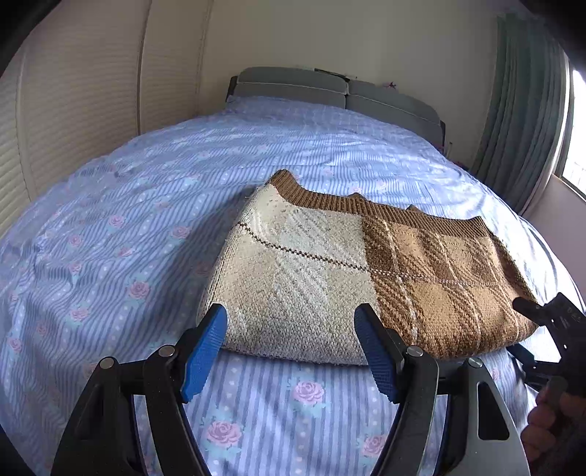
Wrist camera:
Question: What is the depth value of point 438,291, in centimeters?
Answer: 17.5

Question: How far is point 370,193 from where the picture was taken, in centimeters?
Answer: 35.3

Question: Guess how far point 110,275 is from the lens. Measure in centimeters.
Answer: 16.8

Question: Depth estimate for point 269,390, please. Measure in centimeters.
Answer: 12.6

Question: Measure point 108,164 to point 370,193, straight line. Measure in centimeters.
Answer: 58.3

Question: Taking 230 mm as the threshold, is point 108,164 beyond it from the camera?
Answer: yes

